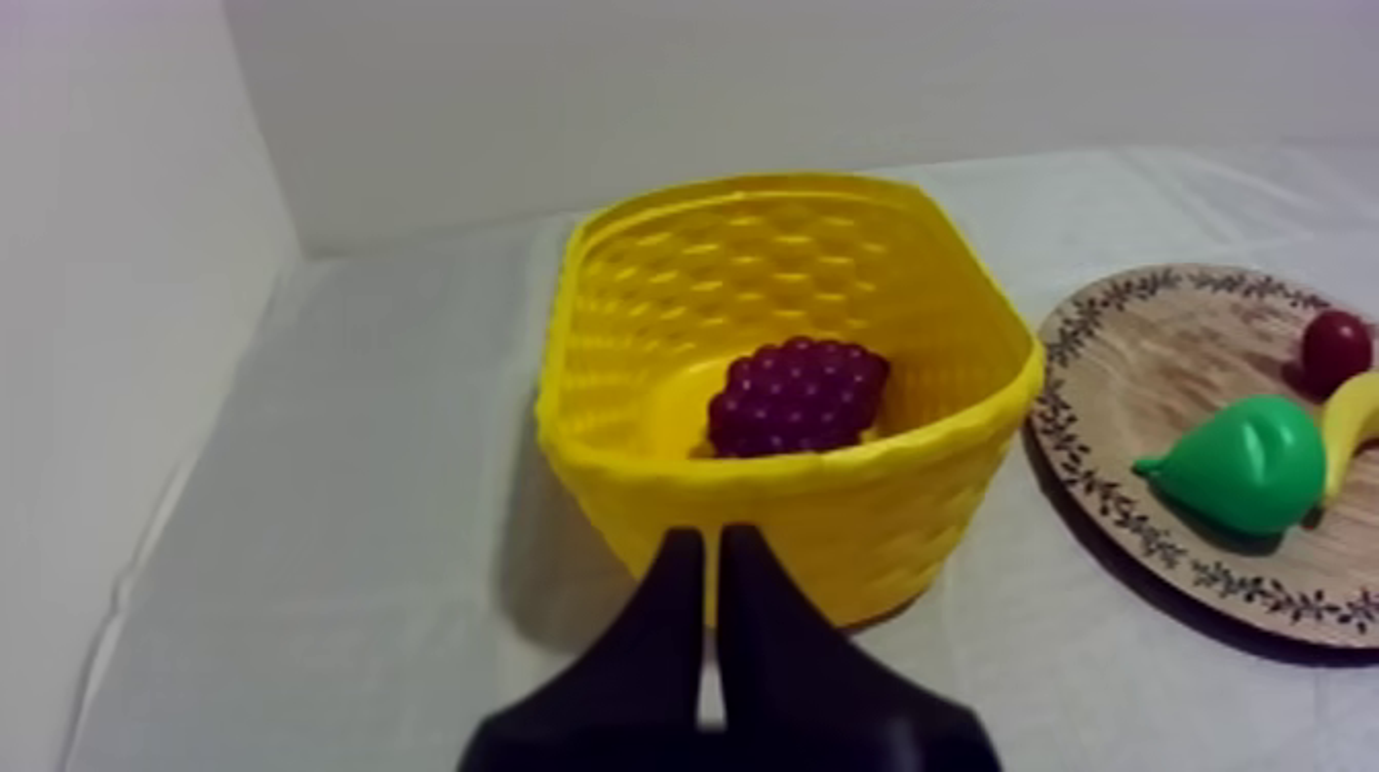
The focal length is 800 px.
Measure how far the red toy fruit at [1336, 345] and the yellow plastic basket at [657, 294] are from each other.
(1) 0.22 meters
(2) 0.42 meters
2
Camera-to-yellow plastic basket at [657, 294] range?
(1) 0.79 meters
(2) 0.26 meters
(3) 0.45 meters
3
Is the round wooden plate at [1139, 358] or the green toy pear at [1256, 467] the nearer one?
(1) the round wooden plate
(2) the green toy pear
2
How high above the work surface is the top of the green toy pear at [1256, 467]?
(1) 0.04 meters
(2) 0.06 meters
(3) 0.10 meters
2
